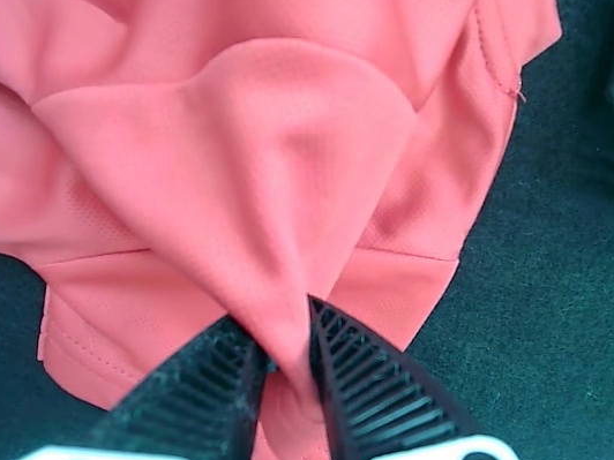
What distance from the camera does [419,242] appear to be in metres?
0.159

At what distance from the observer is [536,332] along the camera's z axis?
0.624 ft

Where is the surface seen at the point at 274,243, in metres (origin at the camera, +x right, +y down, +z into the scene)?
(-0.008, 0.003, 0.123)

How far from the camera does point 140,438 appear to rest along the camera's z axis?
0.277 feet

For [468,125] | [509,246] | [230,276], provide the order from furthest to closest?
1. [509,246]
2. [468,125]
3. [230,276]

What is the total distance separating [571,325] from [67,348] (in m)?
0.178

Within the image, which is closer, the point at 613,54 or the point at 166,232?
the point at 166,232

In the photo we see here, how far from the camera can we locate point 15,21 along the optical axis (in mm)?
143

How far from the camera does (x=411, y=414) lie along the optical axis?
0.090m

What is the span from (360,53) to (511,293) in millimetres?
106

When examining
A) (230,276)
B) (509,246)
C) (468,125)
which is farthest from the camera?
(509,246)

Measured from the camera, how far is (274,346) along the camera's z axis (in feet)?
0.383

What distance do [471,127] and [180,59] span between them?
83 millimetres

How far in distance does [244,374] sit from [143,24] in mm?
95

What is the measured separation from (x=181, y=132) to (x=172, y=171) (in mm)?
10

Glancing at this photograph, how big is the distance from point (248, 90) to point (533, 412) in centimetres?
16.1

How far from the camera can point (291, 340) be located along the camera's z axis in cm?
11.8

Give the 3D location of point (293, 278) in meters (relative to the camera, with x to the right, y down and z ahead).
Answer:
(-0.003, 0.011, 0.124)

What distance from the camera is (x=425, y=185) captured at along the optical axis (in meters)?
0.155

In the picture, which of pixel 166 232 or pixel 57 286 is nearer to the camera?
pixel 166 232

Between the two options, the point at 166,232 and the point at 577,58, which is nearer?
the point at 166,232

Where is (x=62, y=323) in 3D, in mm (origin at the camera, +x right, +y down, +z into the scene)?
(-82, 31, 179)

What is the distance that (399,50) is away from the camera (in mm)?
134
